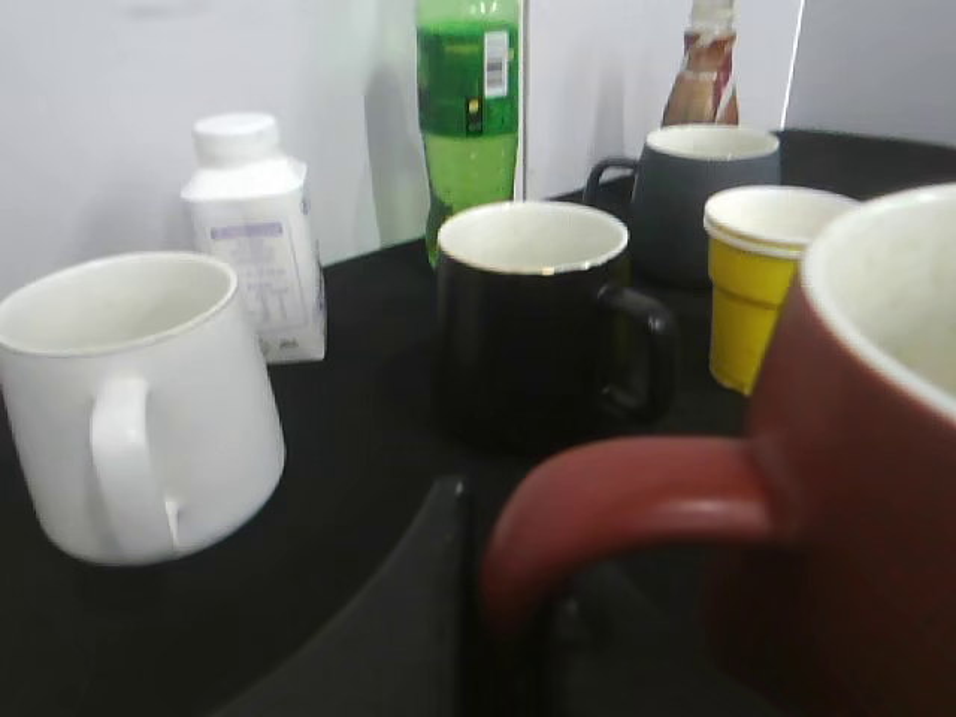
For my lab report, what is the width of the black mug located at x=535, y=298 (centimetres)?
=> 9.5cm.
please estimate depth for the red handle located at x=556, y=541
(Unit: centimetres)
=> 7.2cm.
Quick check: how far is the green bottle located at x=469, y=60 from the black mug located at x=535, y=298 (centimetres)?
=> 19.7cm.
closest to cam between the black mug located at x=535, y=298 and the green bottle located at x=469, y=60?
=> The black mug.
